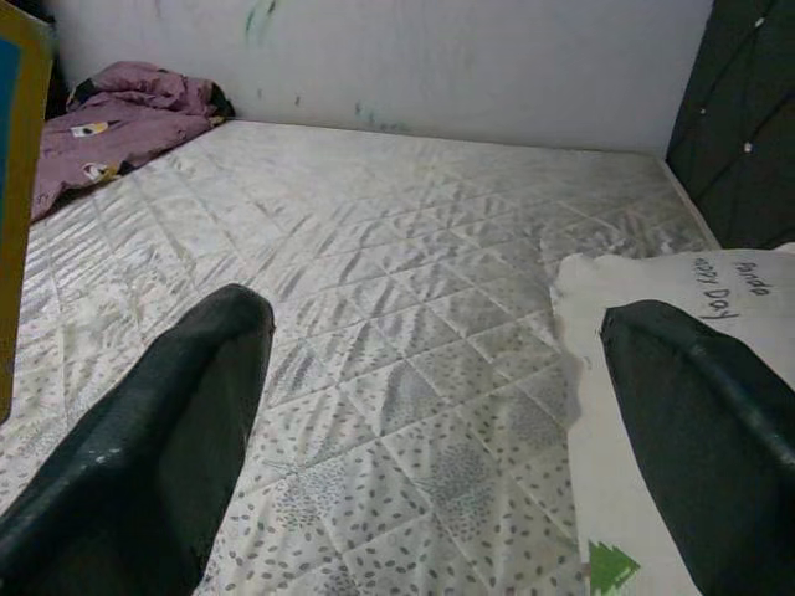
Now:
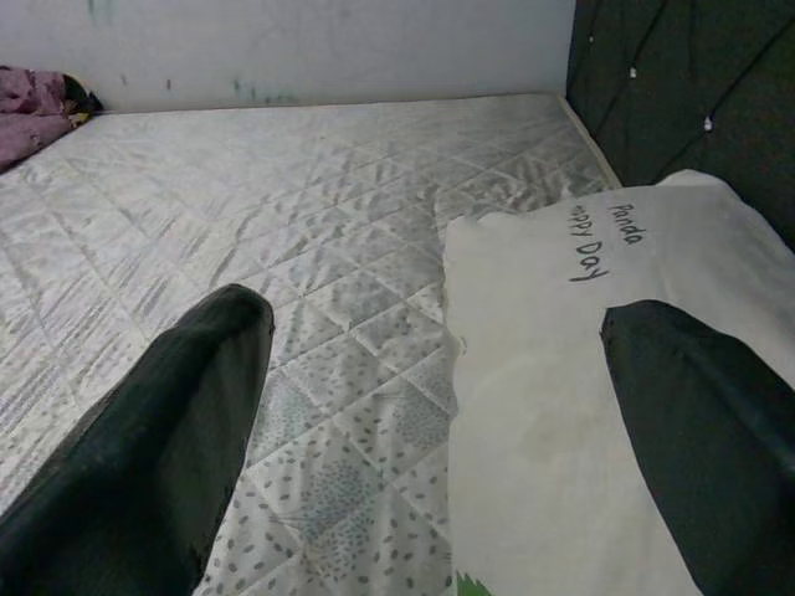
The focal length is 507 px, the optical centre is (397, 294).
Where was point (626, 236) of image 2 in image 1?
[753, 288]
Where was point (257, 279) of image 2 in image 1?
[382, 282]
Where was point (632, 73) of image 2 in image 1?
[747, 148]
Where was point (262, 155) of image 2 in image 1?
[380, 175]
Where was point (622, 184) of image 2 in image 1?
[723, 248]
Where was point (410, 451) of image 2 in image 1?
[524, 447]
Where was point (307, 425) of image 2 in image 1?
[433, 410]
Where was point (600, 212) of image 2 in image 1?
[724, 266]
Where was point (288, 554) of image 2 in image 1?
[421, 511]
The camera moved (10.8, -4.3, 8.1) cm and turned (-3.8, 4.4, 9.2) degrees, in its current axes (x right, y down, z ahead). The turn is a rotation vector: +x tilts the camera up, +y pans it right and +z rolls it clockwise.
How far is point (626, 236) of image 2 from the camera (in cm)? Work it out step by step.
Match in image 1: (753, 288)
Lens distortion: small
Corrected for the turn = (753, 288) rotated by (3.8, -4.4, -9.2) degrees = (692, 204)
Shift in x = 692 - 626 = 66 px
Pixels from centre = 692 - 397 = 295 px
Depth = (focal length * move right - pixels from centre * move ahead) / shift = (507 * 10.8 - 295 * 8.1) / 66 = (5475.6 - 2389.5) / 66 = 3086.1 / 66 = 46.8 cm
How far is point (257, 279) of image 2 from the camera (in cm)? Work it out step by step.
Match in image 1: (382, 282)
Lens distortion: small
Corrected for the turn = (382, 282) rotated by (3.8, -4.4, -9.2) degrees = (338, 254)
Shift in x = 338 - 257 = 81 px
Pixels from centre = 338 - 397 = -59 px
Depth = (focal length * move right - pixels from centre * move ahead) / shift = (507 * 10.8 - (-59) * 8.1) / 81 = (5475.6 - (-477.9)) / 81 = 5953.5 / 81 = 73.5 cm
